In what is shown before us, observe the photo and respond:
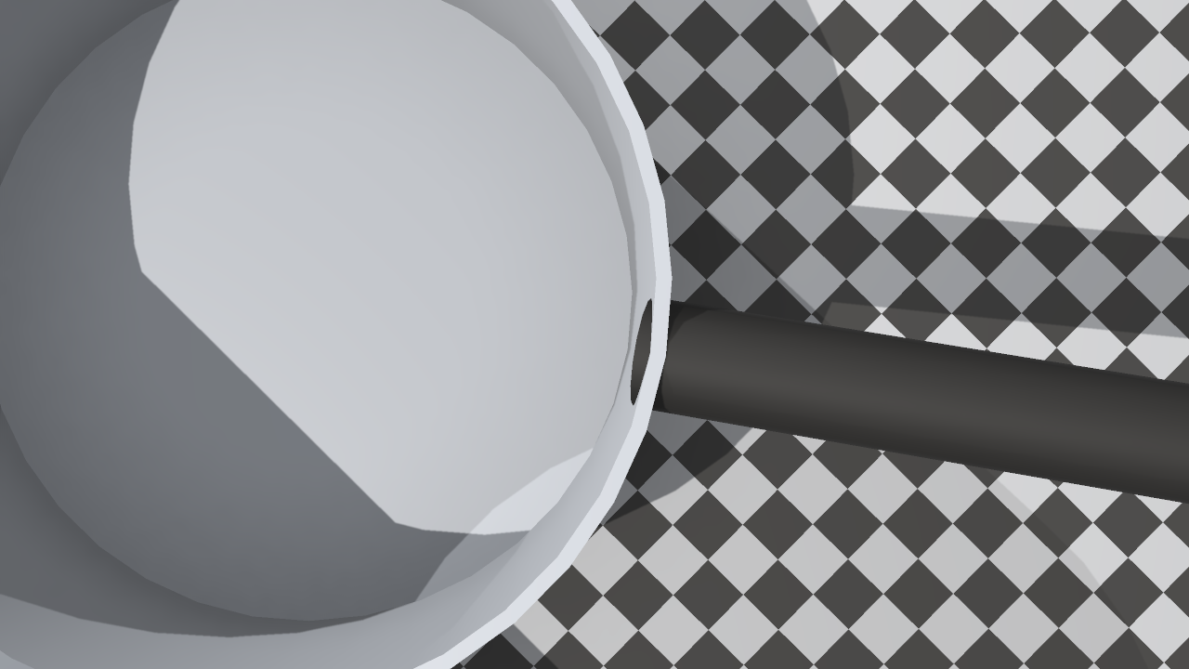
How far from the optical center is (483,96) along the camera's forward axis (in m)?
0.410

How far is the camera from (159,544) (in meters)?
0.409

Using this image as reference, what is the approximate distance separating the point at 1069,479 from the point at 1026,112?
132 mm

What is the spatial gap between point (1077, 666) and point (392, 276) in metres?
0.194

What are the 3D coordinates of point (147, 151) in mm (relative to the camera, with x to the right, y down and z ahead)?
(-109, -45, 410)

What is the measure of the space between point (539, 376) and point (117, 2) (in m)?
0.133

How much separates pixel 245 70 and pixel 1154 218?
22.6 cm

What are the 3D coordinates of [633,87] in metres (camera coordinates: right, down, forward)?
(0.010, -0.061, 0.414)

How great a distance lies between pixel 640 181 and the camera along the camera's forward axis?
1.065 feet

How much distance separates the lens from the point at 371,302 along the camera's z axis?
0.410m

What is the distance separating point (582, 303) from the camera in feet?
1.344

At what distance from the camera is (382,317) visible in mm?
410

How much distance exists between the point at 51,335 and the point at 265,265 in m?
0.055

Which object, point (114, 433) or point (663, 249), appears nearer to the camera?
point (663, 249)

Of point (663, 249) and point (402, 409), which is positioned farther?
point (402, 409)

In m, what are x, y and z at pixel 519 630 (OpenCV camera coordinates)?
(-0.018, 0.073, 0.413)

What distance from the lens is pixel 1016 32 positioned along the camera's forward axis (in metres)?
0.414

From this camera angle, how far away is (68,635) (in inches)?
13.59

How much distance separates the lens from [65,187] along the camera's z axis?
41.0 centimetres

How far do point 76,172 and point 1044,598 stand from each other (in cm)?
25.9
